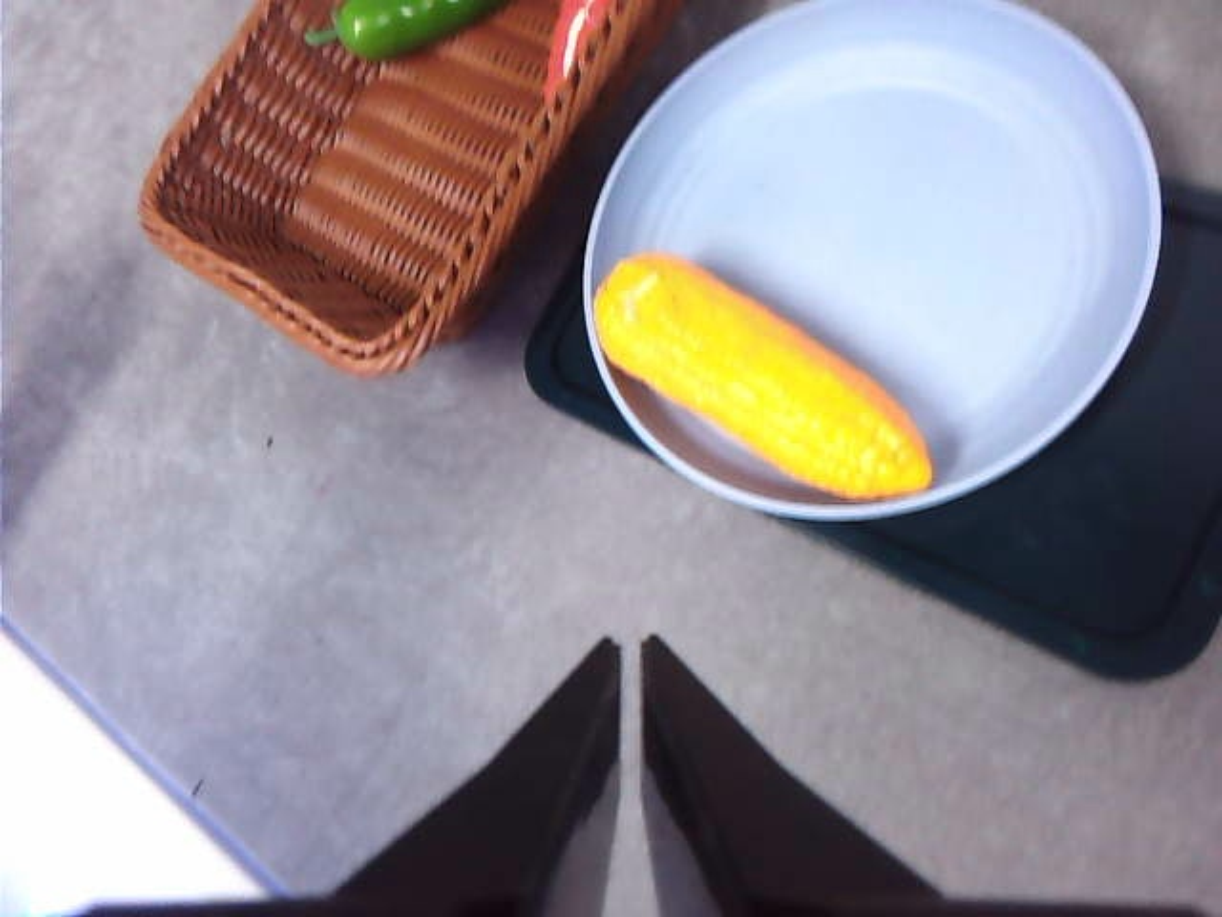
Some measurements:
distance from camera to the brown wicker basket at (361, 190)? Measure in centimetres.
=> I'd estimate 42.6 centimetres.
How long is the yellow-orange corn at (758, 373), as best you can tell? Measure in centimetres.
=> Around 13.5 centimetres long.
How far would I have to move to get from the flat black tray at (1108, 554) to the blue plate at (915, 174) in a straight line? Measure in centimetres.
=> Just about 15.5 centimetres.
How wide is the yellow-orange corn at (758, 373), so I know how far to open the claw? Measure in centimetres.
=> Roughly 4.4 centimetres.
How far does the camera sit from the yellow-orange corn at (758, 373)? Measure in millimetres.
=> Close to 291 millimetres.
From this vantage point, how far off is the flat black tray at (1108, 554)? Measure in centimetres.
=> Maybe 27.6 centimetres.
